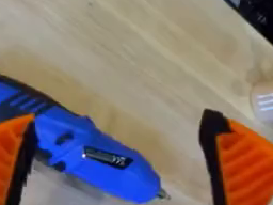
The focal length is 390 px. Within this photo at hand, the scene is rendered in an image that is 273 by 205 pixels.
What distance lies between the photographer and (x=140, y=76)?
0.44 meters

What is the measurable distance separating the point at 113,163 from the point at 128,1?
0.661 ft

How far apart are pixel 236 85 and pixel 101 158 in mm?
275

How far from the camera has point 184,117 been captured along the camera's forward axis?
46.7 cm

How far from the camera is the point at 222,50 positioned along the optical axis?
0.54 m

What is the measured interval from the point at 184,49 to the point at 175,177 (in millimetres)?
159

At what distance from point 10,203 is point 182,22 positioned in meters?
0.40

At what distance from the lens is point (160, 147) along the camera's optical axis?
0.43 metres

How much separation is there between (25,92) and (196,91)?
0.794 feet

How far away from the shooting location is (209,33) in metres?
0.52

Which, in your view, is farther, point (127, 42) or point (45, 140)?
point (127, 42)

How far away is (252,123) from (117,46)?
0.23 m

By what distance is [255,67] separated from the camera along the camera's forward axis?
1.885ft

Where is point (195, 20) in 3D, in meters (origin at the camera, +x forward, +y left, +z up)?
(0.513, -0.076, 0.105)

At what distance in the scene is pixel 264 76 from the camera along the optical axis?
0.58 metres

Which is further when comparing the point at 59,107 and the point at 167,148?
the point at 167,148

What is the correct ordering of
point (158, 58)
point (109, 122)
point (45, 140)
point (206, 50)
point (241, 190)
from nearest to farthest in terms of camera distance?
point (241, 190) → point (45, 140) → point (109, 122) → point (158, 58) → point (206, 50)

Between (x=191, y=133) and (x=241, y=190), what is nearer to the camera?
(x=241, y=190)

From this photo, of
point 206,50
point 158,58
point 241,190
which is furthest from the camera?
point 206,50

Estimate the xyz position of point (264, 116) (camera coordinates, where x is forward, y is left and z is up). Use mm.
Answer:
(553, -176, -20)

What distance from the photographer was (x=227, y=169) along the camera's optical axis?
0.479 ft

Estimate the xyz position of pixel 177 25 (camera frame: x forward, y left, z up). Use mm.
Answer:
(490, -50, 96)

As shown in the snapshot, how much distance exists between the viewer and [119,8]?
43.6 centimetres
